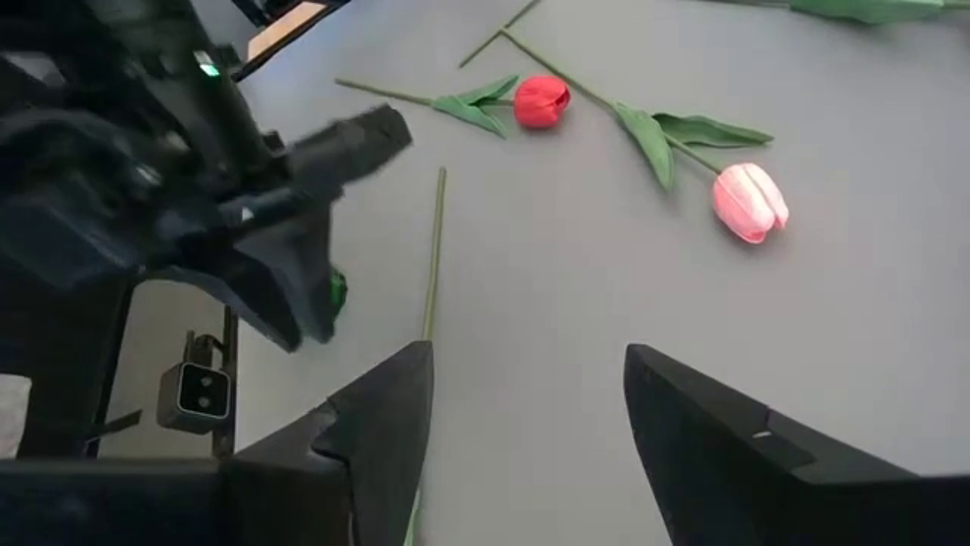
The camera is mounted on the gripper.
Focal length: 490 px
[request] In this camera frame, is the leaf seen at (694,129) above or below where the gripper is pointing, i.e. should it move up or down?
[reply] Up.
[request] Are the gripper fingertips closer than 100 millimeters to the small pink bud seen at (749,203)? Write 1 for yes and 0 for no.
[reply] 0
[request] How much approach distance remains between the fingertips and the green flower stem seen at (531,52)?
[reply] 390 millimeters.
[request] State the lateral offset of the thin stem seen at (443,173) with respect to the gripper tips.
[reply] 49 millimeters to the left.
[request] Tell me the along-axis distance from the gripper's tips to the thin stem seen at (443,173).
[reply] 331 millimeters.
[request] image from the wrist: is it up or down to get on the green flower stem seen at (531,52)
[reply] Up.
[request] how far is the leaf seen at (694,129) in front of gripper along the direction its pointing
[reply] 243 millimeters.
